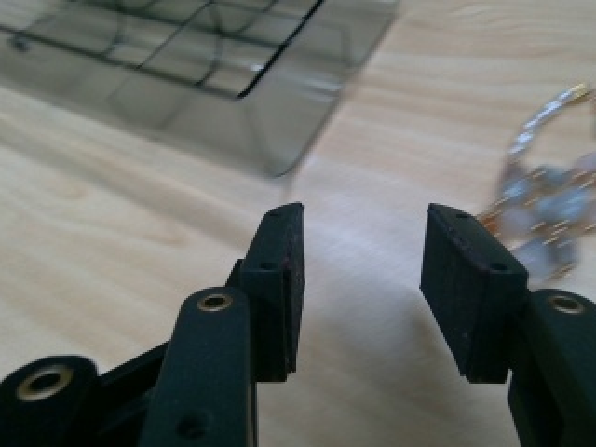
Which of the jewellery located at (568, 187) and the box located at (216, 75) is the camera farther from?
The box is further away.
I need to know which is nearer the camera, the point at (211, 174) or the point at (414, 231).
The point at (414, 231) is nearer the lens.
Range to the point at (41, 183)?
About 16.6 cm from the camera.
